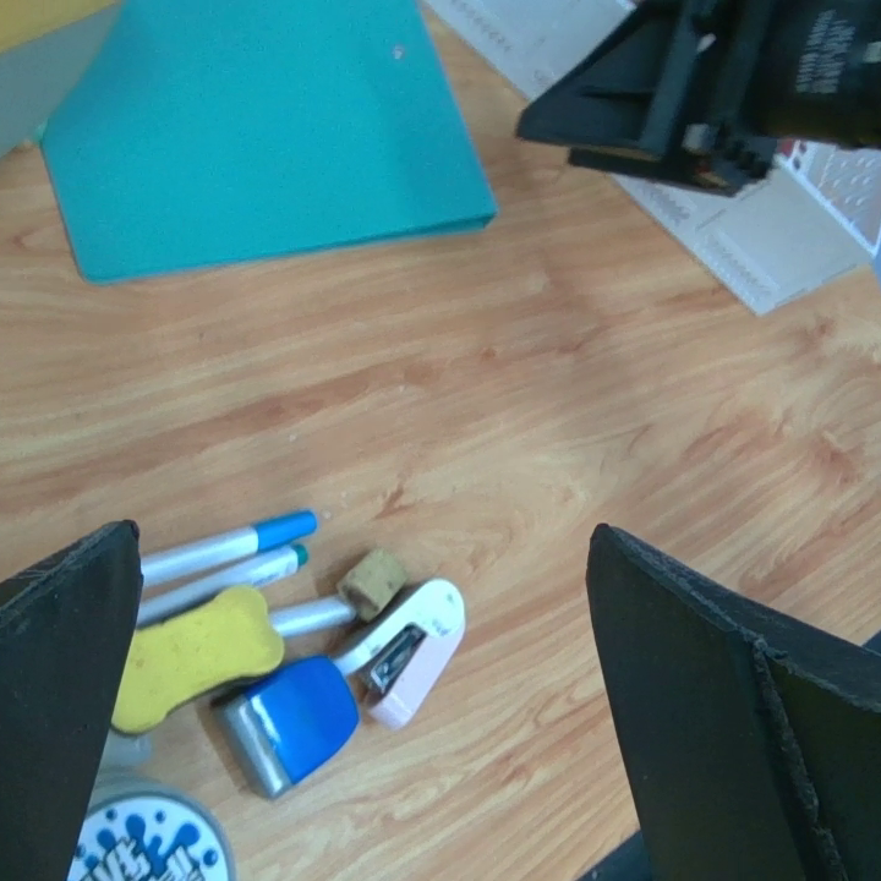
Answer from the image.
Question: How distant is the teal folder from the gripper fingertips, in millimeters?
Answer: roughly 328 millimetres

